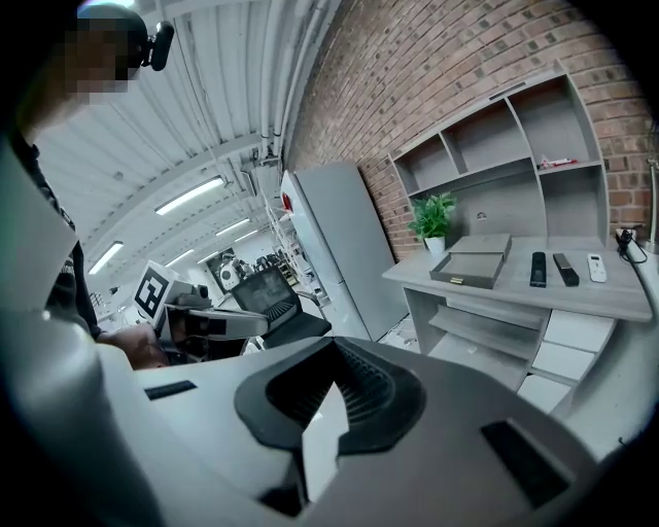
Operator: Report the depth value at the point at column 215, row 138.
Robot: Estimated at 1.50 m.
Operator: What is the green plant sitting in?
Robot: a white pot
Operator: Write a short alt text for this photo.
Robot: A fisheye view of a workshop-like room with a grey desk and shelves against a brick wall, and a person at the left edge.
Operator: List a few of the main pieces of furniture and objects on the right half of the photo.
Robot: desk, shelves, potted plant, box, remotes
